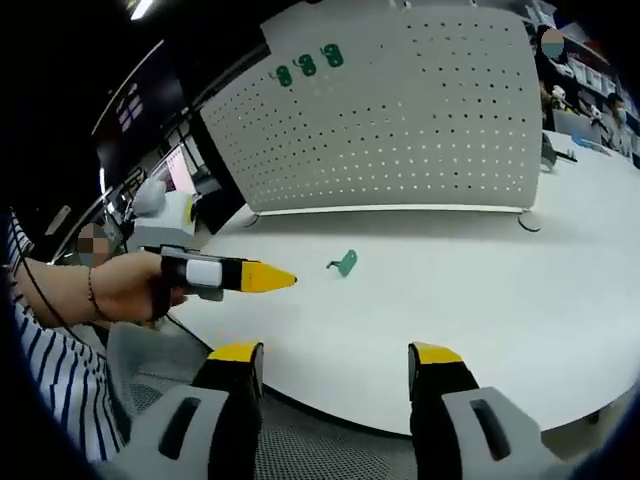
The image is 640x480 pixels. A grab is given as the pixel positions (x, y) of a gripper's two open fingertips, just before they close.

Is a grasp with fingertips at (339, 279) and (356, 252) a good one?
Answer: Yes

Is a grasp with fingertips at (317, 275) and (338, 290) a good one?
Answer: No

